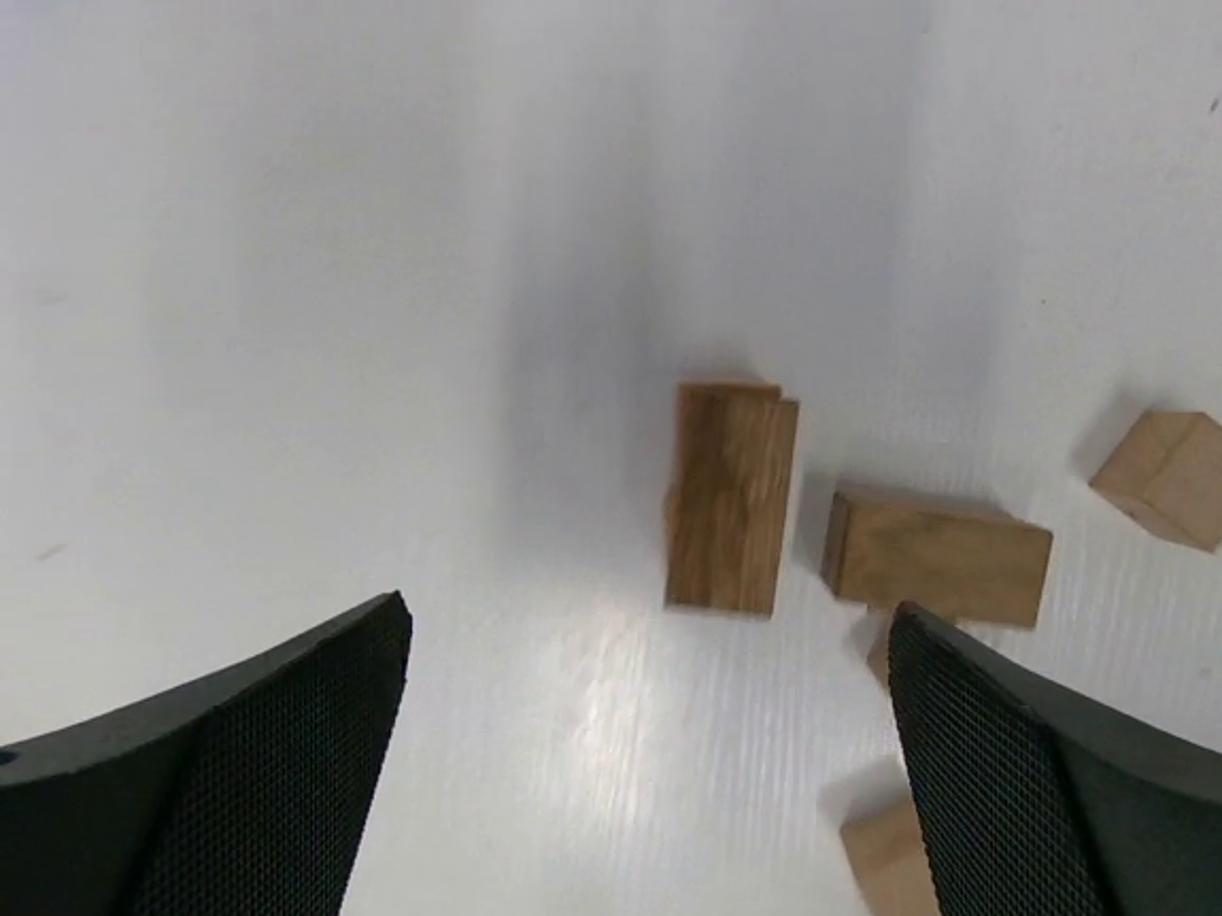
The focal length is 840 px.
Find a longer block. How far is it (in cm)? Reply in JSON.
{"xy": [734, 430], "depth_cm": 21.7}
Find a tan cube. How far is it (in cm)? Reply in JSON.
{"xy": [1182, 477], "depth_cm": 23.2}
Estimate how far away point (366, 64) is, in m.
0.246
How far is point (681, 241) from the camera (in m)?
0.252
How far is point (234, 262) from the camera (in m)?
0.254
